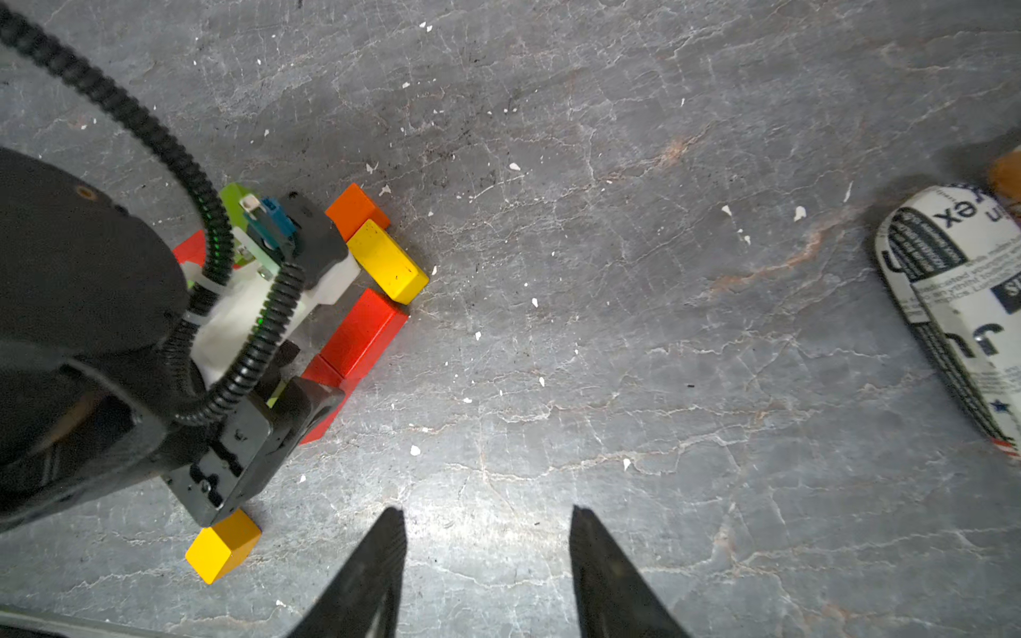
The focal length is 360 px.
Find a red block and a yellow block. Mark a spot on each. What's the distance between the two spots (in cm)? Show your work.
Red block: pixel (352, 351), depth ~ 26.4 cm
Yellow block: pixel (399, 275), depth ~ 26.6 cm
Gap in the image plane ~ 6.2 cm
Depth gap = 26.6 - 26.4 = 0.2 cm
Total distance = sqrt(gap in the image plane**2 + depth gap**2) = sqrt(6.2**2 + 0.2**2) = 6.2 cm
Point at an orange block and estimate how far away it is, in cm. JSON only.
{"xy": [352, 209], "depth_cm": 27.6}
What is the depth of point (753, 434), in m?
0.246
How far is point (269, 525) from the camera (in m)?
0.292
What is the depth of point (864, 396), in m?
0.238
